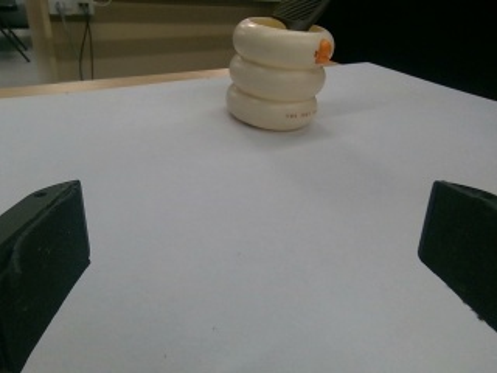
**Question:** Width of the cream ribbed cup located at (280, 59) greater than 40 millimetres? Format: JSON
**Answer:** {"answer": true}

